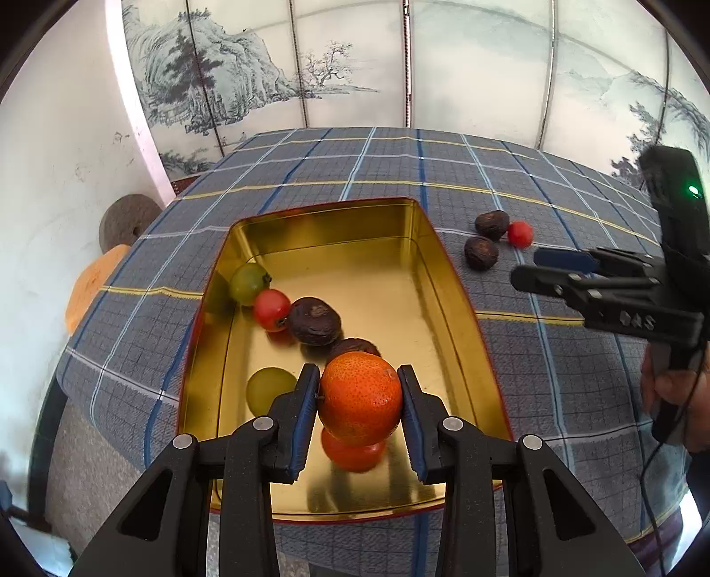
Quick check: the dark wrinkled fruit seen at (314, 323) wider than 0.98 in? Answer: yes
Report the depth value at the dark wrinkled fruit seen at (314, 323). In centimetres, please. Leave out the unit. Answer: 18.4
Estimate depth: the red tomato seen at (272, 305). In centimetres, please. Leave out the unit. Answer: 19.2
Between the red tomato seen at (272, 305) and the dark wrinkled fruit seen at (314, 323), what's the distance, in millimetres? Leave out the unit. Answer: 36
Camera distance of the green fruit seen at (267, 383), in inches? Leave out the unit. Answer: 5.9
